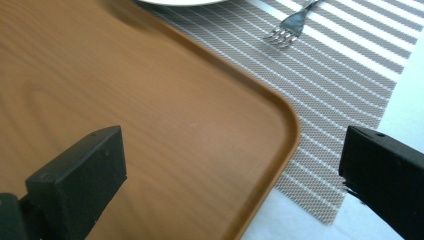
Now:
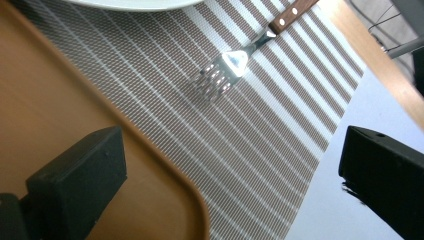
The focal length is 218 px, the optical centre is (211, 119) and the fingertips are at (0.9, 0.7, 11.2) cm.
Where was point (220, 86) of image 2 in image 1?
[287, 41]
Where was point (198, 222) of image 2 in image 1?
[292, 126]
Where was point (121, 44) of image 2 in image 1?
[214, 30]
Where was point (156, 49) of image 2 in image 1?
[237, 28]
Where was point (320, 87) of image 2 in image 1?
[382, 25]
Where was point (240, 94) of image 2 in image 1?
[304, 43]
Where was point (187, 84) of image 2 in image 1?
[262, 44]
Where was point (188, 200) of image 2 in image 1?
[281, 111]
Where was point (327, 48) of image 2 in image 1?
out of view
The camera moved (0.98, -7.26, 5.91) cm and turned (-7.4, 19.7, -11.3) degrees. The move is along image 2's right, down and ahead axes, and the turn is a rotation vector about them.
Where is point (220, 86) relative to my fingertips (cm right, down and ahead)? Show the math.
Match in image 1: (287, 41)
Lens distortion: small
Corrected for the turn = (287, 41) rotated by (7.4, -19.7, 11.3) degrees = (227, 23)
Parallax in y = 23 − 86 = -63 px
Pixels from centre = 23 − 119 = -96 px
Depth = (focal length × move down − pixels from centre × move ahead) / parallax = (218 × (-7.26) − (-96) × 5.91) / (-63) = (-1582.68 − (-567.36)) / (-63) = -1015.32 / (-63) = 16.1 cm
Right of the camera = (x − centre x) × depth / focal length = (220 − 211) × 16.1 / 218 = 0.7 cm
Down from the camera = (y − centre y) × depth / focal length = (86 − 119) × 16.1 / 218 = -2.4 cm
Offset = (right, down, depth) − fingertips = (0.7, -2.4, 16.1) − (0.9, 0.7, 11.2) = (-0.2, -3.1, 4.9) cm
Between the fingers? no
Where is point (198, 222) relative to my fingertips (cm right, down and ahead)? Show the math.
Match in image 1: (292, 126)
Lens distortion: small
Corrected for the turn = (292, 126) rotated by (7.4, -19.7, 11.3) degrees = (214, 106)
Parallax in y = 106 − 222 = -116 px
Pixels from centre = 106 − 119 = -13 px
Depth = (focal length × move down − pixels from centre × move ahead) / parallax = (218 × (-7.26) − (-13) × 5.91) / (-116) = (-1582.68 − (-76.83)) / (-116) = -1505.85 / (-116) = 13.0 cm
Right of the camera = (x − centre x) × depth / focal length = (198 − 211) × 13.0 / 218 = -0.8 cm
Down from the camera = (y − centre y) × depth / focal length = (222 − 119) × 13.0 / 218 = 6.1 cm
Offset = (right, down, depth) − fingertips = (-0.8, 6.1, 13.0) − (0.9, 0.7, 11.2) = (-1.7, 5.4, 1.8) cm
Between the fingers? no
